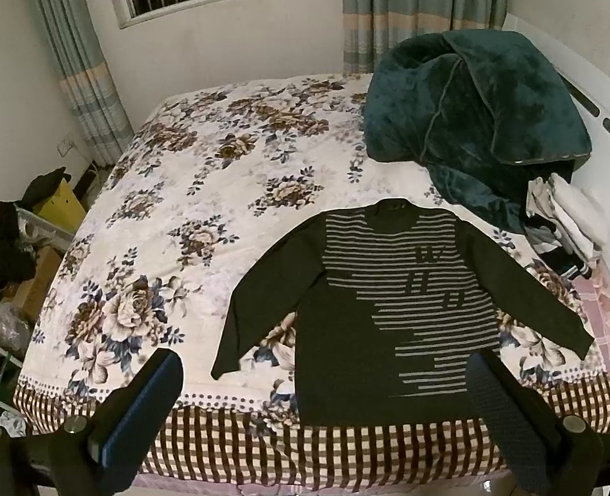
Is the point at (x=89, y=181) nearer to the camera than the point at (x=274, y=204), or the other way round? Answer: That's the point at (x=274, y=204).
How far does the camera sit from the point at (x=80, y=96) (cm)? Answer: Its depth is about 173 centimeters.
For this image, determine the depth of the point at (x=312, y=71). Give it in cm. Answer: Close to 184 centimeters.
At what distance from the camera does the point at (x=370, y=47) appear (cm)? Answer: About 161 centimeters from the camera.
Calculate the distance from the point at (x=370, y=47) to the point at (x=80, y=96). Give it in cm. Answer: roughly 182 centimeters
